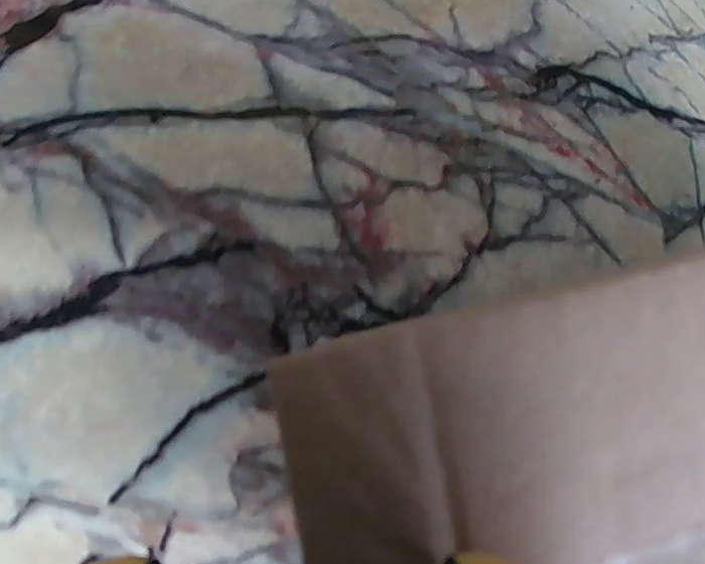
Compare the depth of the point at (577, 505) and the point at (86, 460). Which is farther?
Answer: The point at (86, 460).
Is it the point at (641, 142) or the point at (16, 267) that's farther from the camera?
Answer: The point at (641, 142).
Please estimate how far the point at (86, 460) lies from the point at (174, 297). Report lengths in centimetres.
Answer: 7.0 centimeters.
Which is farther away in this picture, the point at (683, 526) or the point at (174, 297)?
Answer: The point at (174, 297).
